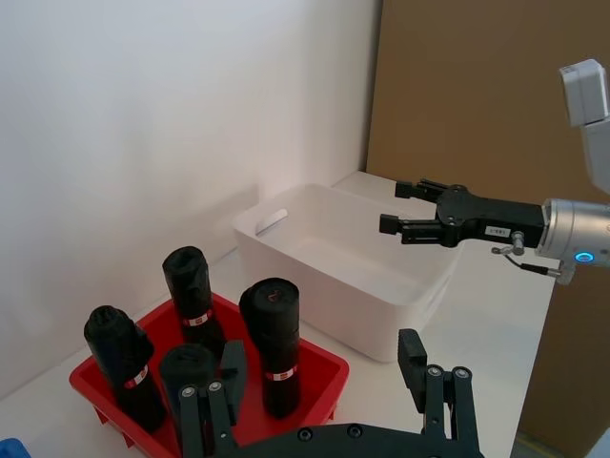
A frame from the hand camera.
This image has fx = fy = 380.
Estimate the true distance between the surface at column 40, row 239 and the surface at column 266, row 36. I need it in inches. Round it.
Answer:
17 inches
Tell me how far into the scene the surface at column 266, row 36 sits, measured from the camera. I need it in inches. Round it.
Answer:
23 inches
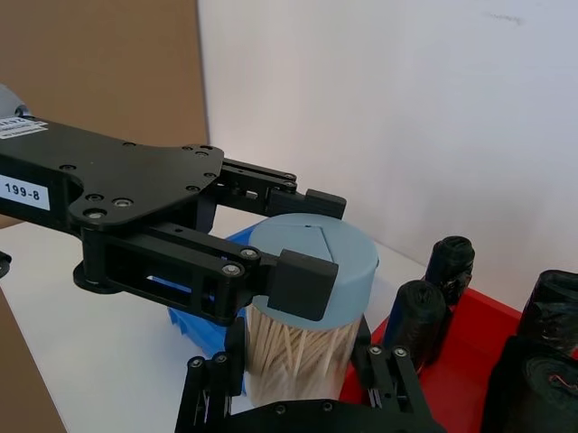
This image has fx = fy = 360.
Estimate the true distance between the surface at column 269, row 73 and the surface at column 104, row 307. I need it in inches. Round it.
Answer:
19 inches
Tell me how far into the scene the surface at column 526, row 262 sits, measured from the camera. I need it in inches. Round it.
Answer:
18 inches
